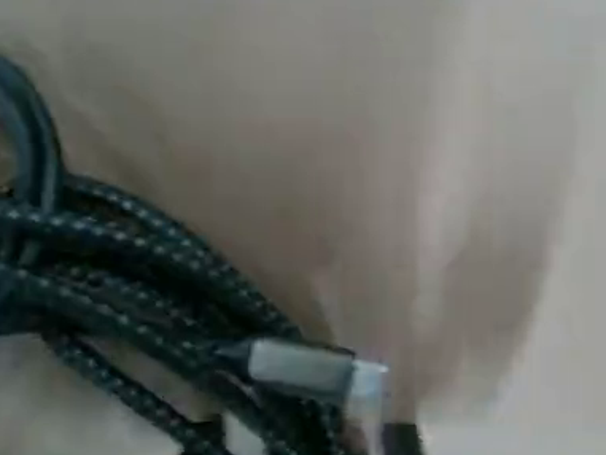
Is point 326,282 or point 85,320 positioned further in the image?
point 326,282

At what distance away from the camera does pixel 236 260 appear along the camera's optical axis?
141mm

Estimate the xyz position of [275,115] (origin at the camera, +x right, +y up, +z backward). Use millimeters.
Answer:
(-6, 24, -133)

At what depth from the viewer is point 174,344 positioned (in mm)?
121

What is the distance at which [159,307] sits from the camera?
12.5cm

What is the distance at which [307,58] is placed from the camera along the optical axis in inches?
5.14

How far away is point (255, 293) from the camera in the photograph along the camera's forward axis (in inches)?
5.06

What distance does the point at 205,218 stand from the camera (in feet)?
0.455

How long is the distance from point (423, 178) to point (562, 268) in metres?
0.039

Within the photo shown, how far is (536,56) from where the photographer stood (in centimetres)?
12.9

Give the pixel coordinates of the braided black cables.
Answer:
[69, 233]

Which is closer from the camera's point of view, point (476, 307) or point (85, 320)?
point (85, 320)

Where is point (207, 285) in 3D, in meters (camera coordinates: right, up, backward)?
(-0.019, -0.012, -0.125)

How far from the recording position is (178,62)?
0.432ft

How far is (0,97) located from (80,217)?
0.029 m

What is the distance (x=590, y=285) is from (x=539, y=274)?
0.041ft

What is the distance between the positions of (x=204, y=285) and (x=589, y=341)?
90mm
